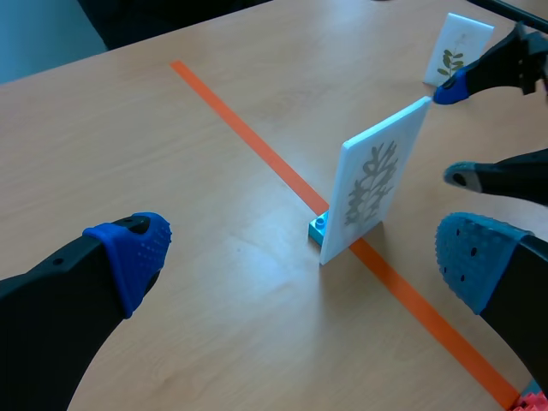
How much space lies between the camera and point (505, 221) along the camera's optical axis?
14.12 inches

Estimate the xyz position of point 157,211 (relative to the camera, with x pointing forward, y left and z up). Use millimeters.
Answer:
(360, 128, 0)

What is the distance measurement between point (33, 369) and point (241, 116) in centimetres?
41.3

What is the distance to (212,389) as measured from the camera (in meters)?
0.26

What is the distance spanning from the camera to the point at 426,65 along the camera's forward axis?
0.52m

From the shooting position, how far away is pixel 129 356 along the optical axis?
277 mm

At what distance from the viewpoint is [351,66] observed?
0.52 meters

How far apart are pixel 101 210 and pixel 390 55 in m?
0.48

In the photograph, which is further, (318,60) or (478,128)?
(318,60)

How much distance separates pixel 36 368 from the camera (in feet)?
0.22

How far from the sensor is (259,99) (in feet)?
1.54

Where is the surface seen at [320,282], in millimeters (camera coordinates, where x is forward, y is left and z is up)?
(316, -41, -66)

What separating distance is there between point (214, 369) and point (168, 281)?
9.2 cm

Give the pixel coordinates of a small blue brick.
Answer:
[319, 229]

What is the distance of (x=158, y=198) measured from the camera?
0.37 meters

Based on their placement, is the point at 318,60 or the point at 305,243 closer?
the point at 305,243

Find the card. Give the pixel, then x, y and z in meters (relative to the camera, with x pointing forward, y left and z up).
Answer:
[378, 184], at (0.286, -0.086, 0.024)

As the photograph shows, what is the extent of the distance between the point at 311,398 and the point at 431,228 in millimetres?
207

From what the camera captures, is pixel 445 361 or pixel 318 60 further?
pixel 318 60
